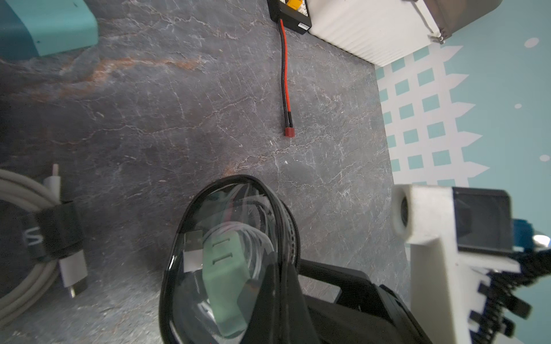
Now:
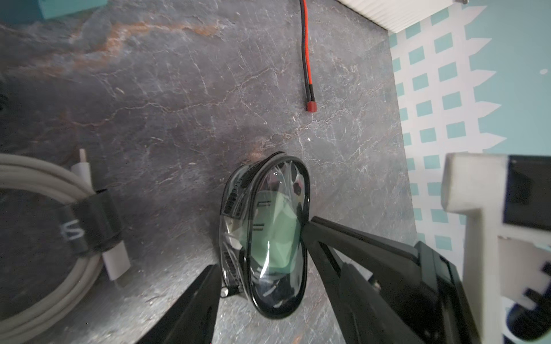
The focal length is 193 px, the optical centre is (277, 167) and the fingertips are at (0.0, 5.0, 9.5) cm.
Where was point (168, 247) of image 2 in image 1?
[129, 259]
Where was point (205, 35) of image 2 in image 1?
[187, 68]
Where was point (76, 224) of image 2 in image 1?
[36, 231]
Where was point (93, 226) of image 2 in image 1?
[52, 233]
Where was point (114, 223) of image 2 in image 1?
[73, 232]
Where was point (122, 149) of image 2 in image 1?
[95, 166]
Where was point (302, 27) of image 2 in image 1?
[282, 62]
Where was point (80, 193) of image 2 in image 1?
[46, 203]
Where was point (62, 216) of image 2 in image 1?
[25, 223]
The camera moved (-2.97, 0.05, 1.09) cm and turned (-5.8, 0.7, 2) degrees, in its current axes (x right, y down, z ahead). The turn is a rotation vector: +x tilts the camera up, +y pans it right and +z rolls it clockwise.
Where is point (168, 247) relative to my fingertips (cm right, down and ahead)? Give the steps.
In image 1: (129, 259)
Lens distortion: small
With the camera's turn undone = (129, 259) rotated by (5.8, -0.7, -2) degrees = (135, 242)
Disparity in x = 135 − 168 = -33 px
Pixels from centre = 135 − 277 = -142 px
Depth = (focal length × move right − pixels from centre × move ahead) / disparity = (193 × (-2.97) − (-142) × 1.09) / (-33) = (-573.21 − (-154.78)) / (-33) = -418.43 / (-33) = 12.7 cm
Right of the camera ≈ -7.2 cm
Down from the camera ≈ 5.0 cm
From the fingertips = (right, down, depth) − fingertips = (-7.2, 5.0, 12.7) − (0.0, 5.0, 9.5) = (-7.2, 0.0, 3.2) cm
Is that point where the fingertips would close? no
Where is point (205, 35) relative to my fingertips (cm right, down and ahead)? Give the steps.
In image 1: (187, 68)
Lens distortion: small
With the camera's turn undone = (187, 68) rotated by (5.8, -0.7, -2) degrees = (175, 45)
Disparity in x = 175 − 205 = -30 px
Pixels from centre = 175 − 277 = -102 px
Depth = (focal length × move right − pixels from centre × move ahead) / disparity = (193 × (-2.97) − (-102) × 1.09) / (-30) = (-573.21 − (-111.18)) / (-30) = -462.03 / (-30) = 15.4 cm
Right of the camera ≈ -5.8 cm
Down from the camera ≈ -9.9 cm
From the fingertips = (right, down, depth) − fingertips = (-5.8, -9.9, 15.4) − (0.0, 5.0, 9.5) = (-5.8, -14.9, 5.9) cm
Is that point where the fingertips would close? no
